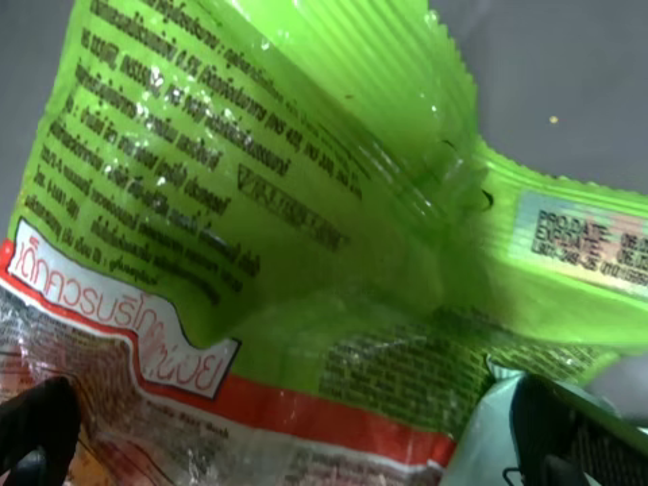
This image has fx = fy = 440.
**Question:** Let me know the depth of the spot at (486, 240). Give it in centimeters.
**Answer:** About 9.9cm

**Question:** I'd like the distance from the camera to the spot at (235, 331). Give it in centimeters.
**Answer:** About 7.9cm

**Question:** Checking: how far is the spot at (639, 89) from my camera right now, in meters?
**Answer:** About 0.095m

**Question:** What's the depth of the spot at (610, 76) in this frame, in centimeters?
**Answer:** About 9.3cm

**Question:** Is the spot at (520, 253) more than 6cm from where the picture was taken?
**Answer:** Yep

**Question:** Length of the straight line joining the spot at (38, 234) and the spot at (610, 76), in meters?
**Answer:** About 0.115m

